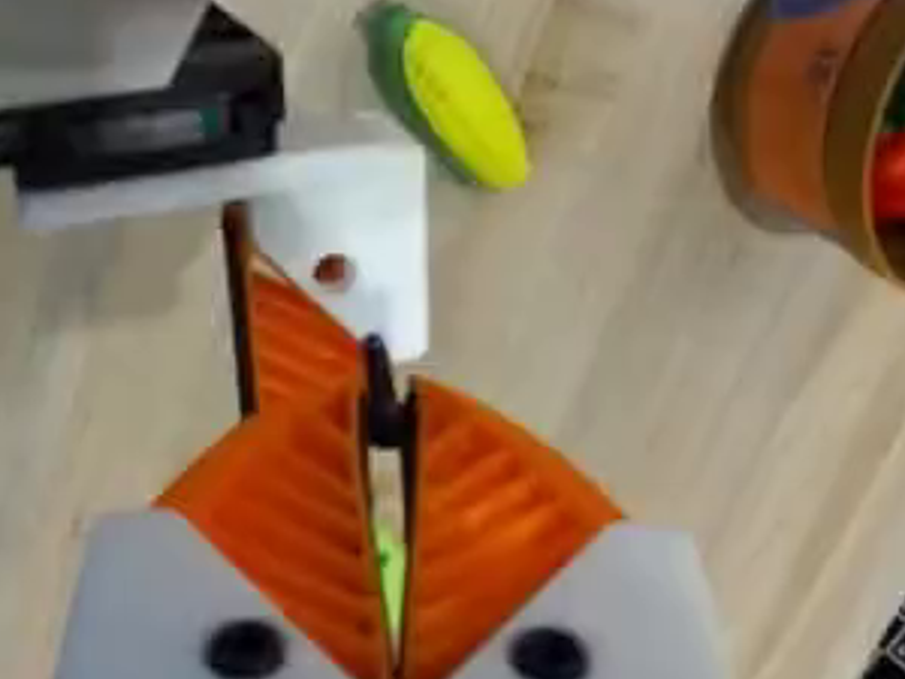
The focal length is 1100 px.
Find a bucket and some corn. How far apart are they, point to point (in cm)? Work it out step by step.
Bucket: at (803, 52), depth ≈ 43.1 cm
Corn: at (444, 98), depth ≈ 40.5 cm
Offset in the image plane ≈ 14.4 cm
Depth offset = 43.1 − 40.5 = 2.6 cm
Straight-line distance = √(offset in the image plane² + depth offset²) = √(14.4² + 2.6²) = 14.6 cm
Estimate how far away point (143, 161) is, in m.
0.203
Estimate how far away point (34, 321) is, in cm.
41.1
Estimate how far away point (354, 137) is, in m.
0.229
